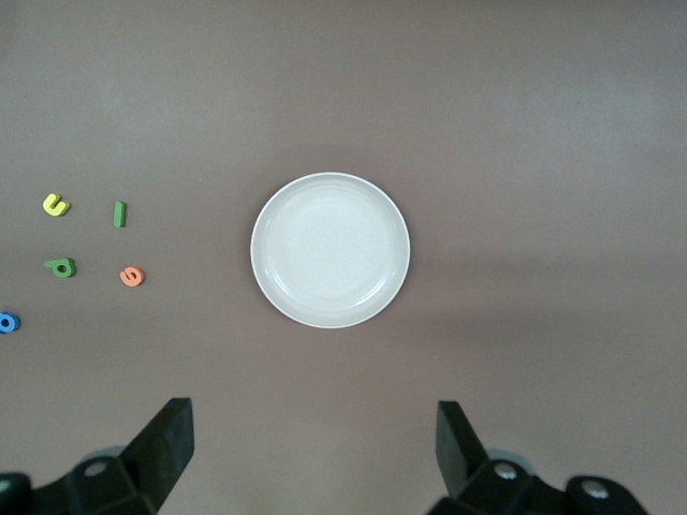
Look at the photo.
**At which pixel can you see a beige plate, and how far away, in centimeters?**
331,250, 53.8 cm

